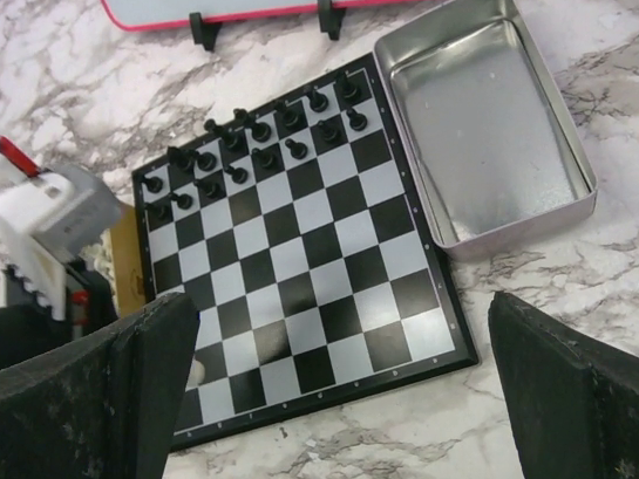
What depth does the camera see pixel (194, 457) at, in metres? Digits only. 0.448
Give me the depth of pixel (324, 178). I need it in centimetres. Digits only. 43.8
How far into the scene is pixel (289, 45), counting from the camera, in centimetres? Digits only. 51.5
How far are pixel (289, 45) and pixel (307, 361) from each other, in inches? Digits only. 12.3
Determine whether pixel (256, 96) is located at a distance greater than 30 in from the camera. No.
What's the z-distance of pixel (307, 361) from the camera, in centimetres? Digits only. 40.5
